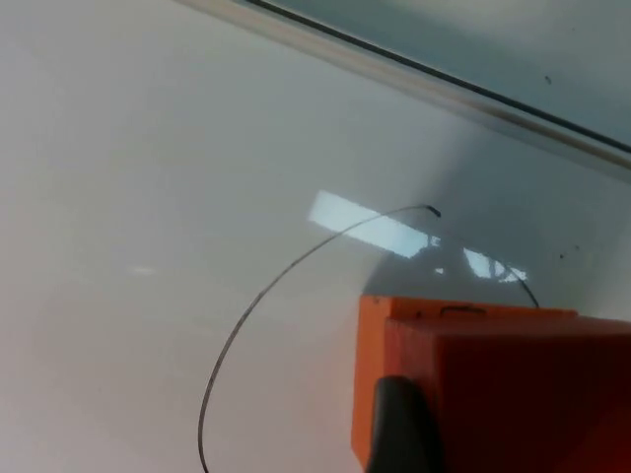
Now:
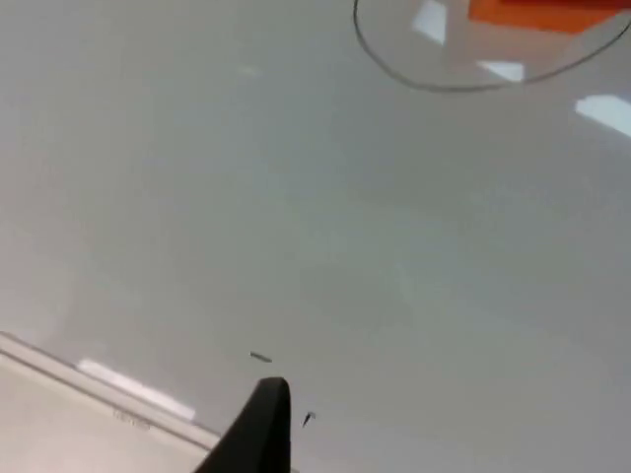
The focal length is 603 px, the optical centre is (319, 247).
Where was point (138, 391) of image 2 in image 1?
out of view
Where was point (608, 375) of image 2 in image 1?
out of view
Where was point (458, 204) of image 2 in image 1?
out of view
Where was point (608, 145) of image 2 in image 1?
out of view
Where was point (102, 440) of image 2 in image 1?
out of view
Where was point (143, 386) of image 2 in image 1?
out of view
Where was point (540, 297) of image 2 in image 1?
out of view
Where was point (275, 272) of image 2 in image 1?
out of view
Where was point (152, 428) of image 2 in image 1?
out of view
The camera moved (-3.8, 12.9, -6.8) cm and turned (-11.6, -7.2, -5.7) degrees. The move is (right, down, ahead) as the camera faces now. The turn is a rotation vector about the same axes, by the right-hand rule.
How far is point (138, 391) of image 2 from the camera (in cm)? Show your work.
Match in image 1: out of view, so can't triangulate
Estimated depth: about 32.5 cm
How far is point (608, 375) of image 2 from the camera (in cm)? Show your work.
Match in image 1: out of view, so can't triangulate
Estimated depth: about 29.9 cm
